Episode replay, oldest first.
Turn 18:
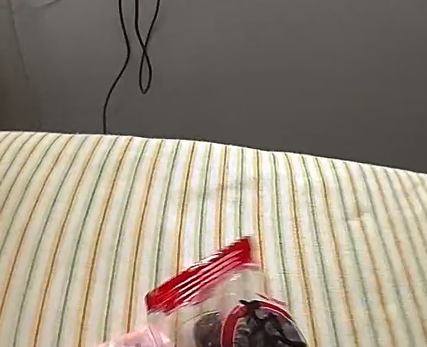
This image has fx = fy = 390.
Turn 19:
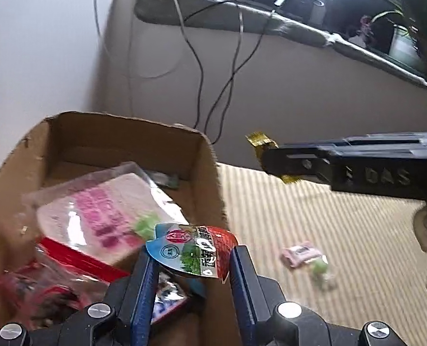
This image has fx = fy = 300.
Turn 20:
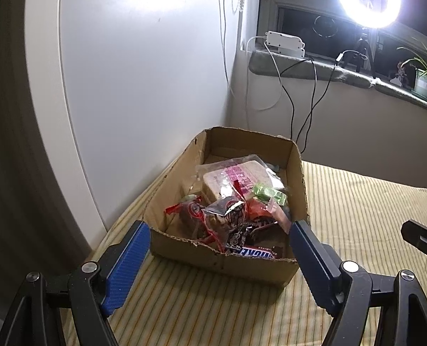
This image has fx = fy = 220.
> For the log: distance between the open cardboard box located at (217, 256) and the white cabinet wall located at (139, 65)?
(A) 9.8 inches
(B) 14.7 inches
(A)
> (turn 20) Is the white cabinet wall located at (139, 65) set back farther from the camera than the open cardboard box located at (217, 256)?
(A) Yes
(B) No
(A)
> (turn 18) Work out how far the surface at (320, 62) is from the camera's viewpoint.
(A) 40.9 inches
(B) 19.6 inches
(B)
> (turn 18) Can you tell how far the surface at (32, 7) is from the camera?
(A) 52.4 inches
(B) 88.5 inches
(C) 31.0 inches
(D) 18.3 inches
(D)
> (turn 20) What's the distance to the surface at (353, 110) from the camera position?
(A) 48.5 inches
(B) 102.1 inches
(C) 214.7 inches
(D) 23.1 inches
(D)
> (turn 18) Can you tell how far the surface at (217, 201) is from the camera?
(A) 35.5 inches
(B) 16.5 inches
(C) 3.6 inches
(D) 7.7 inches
(D)
